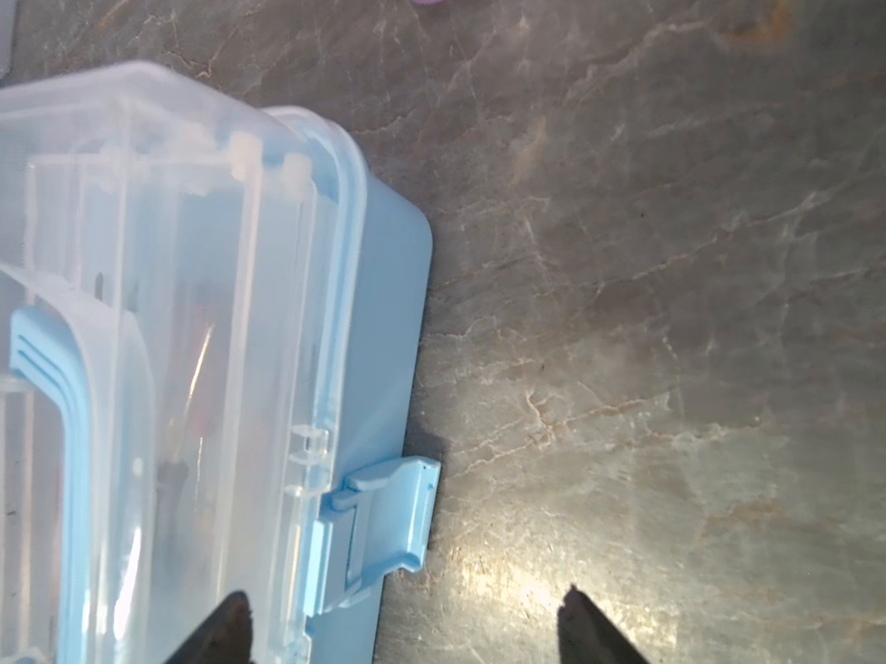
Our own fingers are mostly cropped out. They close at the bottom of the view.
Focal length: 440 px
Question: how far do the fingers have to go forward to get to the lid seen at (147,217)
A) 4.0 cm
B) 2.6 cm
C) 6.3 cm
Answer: A)

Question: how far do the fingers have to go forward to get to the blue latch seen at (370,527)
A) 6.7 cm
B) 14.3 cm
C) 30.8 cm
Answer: A)

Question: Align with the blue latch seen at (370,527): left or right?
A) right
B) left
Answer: B)

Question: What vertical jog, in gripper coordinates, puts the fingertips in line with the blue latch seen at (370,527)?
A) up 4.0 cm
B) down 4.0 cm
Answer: B)

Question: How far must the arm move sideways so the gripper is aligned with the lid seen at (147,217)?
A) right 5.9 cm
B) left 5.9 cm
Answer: B)

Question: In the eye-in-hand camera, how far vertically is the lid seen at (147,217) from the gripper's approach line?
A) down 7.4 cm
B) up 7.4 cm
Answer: B)

